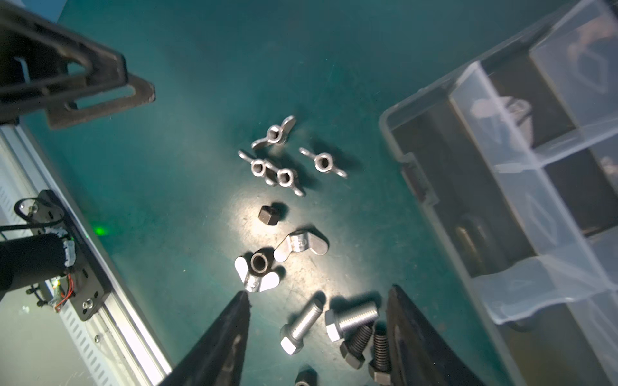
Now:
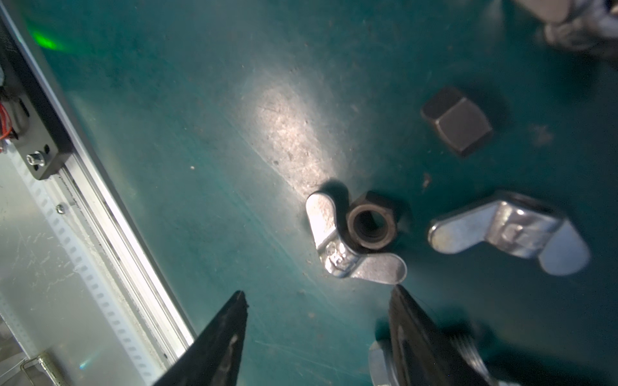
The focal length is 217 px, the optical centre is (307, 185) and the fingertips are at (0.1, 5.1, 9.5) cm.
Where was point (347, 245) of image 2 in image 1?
[253, 275]
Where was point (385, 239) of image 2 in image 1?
[266, 266]
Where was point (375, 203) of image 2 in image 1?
[257, 252]
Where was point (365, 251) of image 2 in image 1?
[260, 274]
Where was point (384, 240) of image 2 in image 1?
[264, 266]
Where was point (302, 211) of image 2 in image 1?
[236, 269]
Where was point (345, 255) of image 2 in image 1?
[254, 280]
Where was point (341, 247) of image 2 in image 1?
[251, 277]
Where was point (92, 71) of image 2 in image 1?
[129, 239]
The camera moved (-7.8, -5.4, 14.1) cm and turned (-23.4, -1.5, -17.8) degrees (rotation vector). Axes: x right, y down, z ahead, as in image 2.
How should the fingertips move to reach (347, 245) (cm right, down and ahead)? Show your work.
Same point in image 1: (253, 275)
Lens distortion: small
Corrected for the turn = (253, 275) rotated by (23.4, 1.5, 17.8) degrees = (252, 165)
Parallax in x = 252 - 347 = -95 px
Pixels from centre = 252 - 307 = -55 px
Depth = (focal length · move right - pixels from centre · move ahead) / parallax = (217 · (-7.8) - (-55) · 14.1) / (-95) = (-1692.6 - (-775.5)) / (-95) = -917.1 / (-95) = 9.7 cm
Right of the camera ≈ 1.8 cm
Down from the camera ≈ 2.5 cm
From the fingertips = (right, down, depth) - fingertips = (1.8, 2.5, 9.7) - (0.1, 5.1, 9.5) = (1.7, -2.6, 0.2) cm
Between the fingers? no
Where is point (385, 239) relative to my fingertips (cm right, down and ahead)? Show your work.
Same point in image 1: (266, 266)
Lens distortion: small
Corrected for the turn = (266, 266) rotated by (23.4, 1.5, 17.8) degrees = (266, 161)
Parallax in x = 266 - 385 = -119 px
Pixels from centre = 266 - 307 = -41 px
Depth = (focal length · move right - pixels from centre · move ahead) / parallax = (217 · (-7.8) - (-41) · 14.1) / (-119) = (-1692.6 - (-578.1)) / (-119) = -1114.5 / (-119) = 9.4 cm
Right of the camera = (x - centre x) · depth / focal length = (385 - 307) · 9.4 / 217 = 3.4 cm
Down from the camera = (y - centre y) · depth / focal length = (239 - 185) · 9.4 / 217 = 2.3 cm
From the fingertips = (right, down, depth) - fingertips = (3.4, 2.3, 9.4) - (0.1, 5.1, 9.5) = (3.3, -2.8, -0.1) cm
Between the fingers? no
